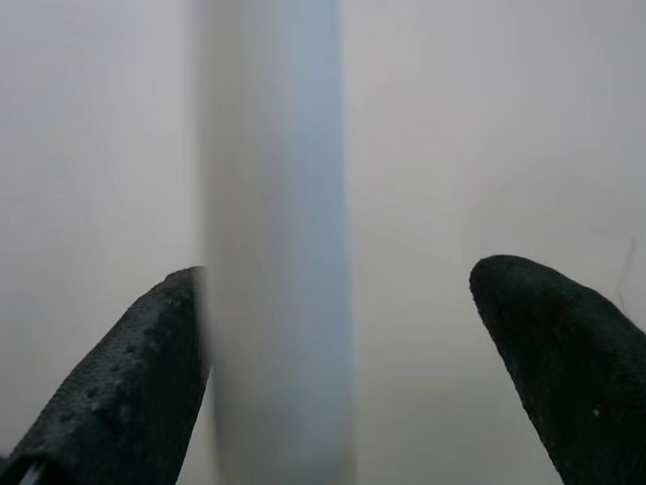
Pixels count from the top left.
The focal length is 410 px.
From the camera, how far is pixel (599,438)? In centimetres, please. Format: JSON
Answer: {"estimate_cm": 6.2}
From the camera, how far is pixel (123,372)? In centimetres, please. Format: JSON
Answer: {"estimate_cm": 6.1}
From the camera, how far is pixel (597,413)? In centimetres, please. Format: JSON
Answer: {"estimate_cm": 6.3}
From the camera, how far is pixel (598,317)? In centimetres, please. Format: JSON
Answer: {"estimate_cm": 6.8}
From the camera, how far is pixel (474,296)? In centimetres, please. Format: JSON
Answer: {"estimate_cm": 10.3}
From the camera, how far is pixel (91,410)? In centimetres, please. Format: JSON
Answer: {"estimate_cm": 5.6}
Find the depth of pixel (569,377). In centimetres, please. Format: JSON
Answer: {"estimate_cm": 6.9}
